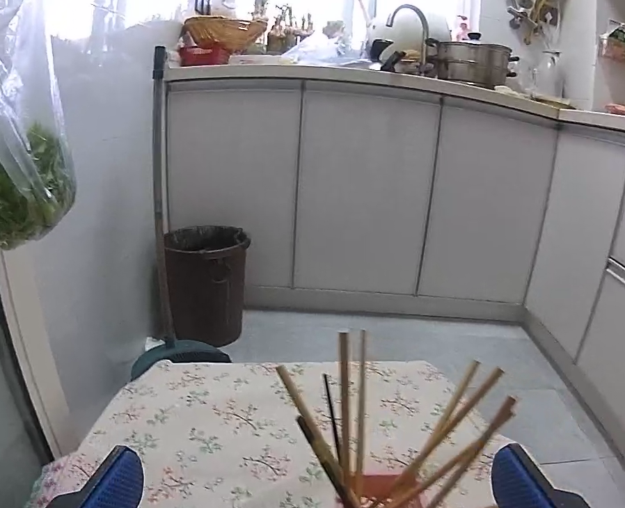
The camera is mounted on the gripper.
camera to the surface at x=238, y=367 distance pls
Measure in millimeters. Roughly is fine.
632

camera to the surface at x=200, y=328 distance pls
Measure in millimeters. Roughly is fine.
1145

camera to the surface at x=124, y=245 distance pls
Measure in millimeters. Roughly is fine.
991

camera to the surface at x=5, y=447 distance pls
Measure in millimeters. Roughly is fine.
378

camera to the surface at x=101, y=311 distance pls
Measure in millimeters. Roughly is fine.
861

camera to the surface at x=8, y=188 distance pls
Measure in millimeters. Roughly is fine.
275

If you stretched a string from the surface at x=200, y=328 straight to the surface at x=541, y=223, how long would it be in millimeters? Roughly is fine.
1130

